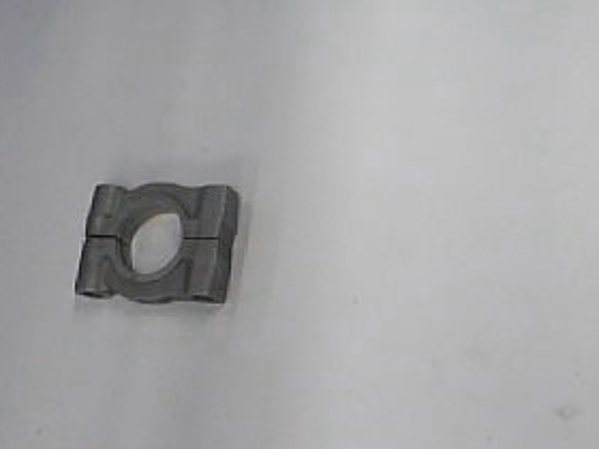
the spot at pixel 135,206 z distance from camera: 352 millimetres.
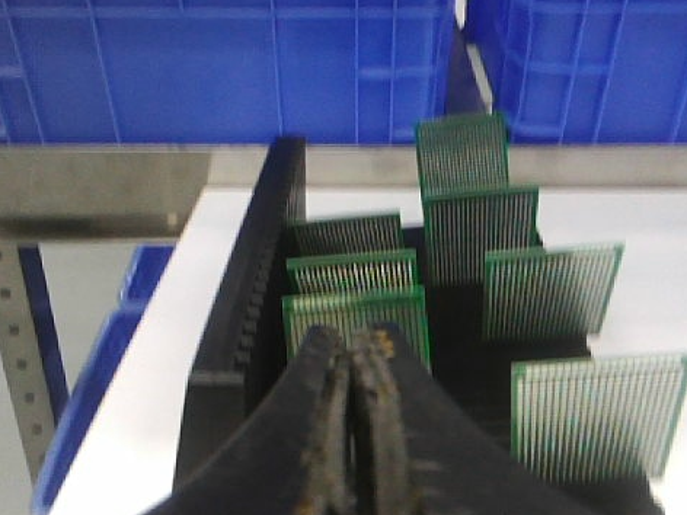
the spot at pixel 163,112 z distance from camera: 591 millimetres.
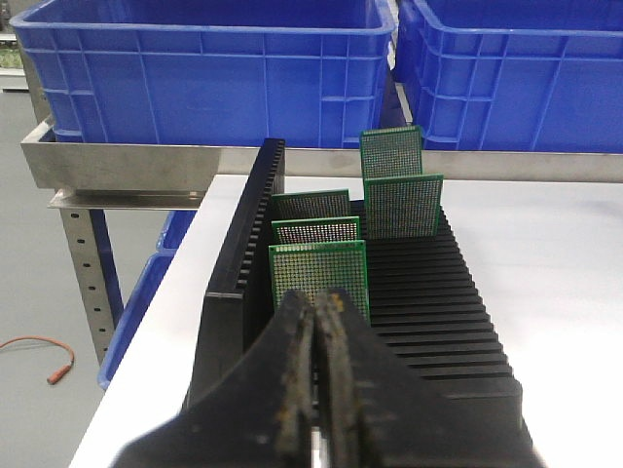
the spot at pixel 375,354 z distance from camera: 86 millimetres.
